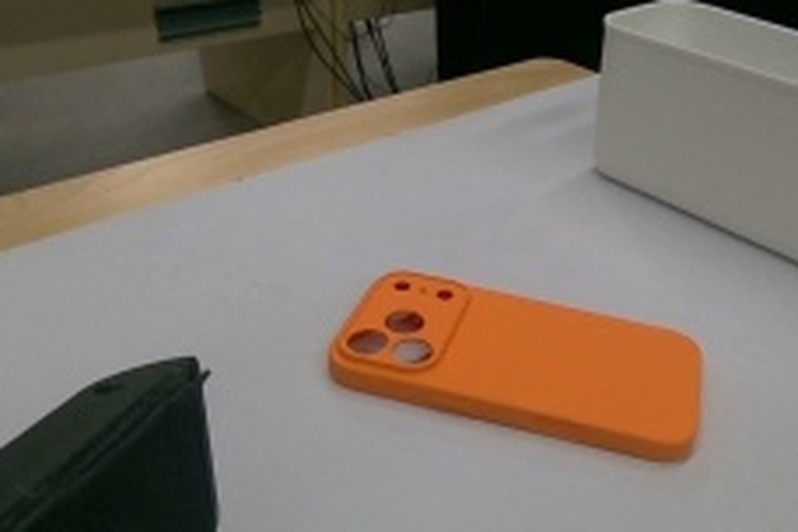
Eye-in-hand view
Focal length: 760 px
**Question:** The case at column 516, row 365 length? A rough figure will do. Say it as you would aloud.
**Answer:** Fifteen centimetres

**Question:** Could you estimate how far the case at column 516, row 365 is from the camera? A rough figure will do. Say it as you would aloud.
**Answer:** Thirty-one centimetres

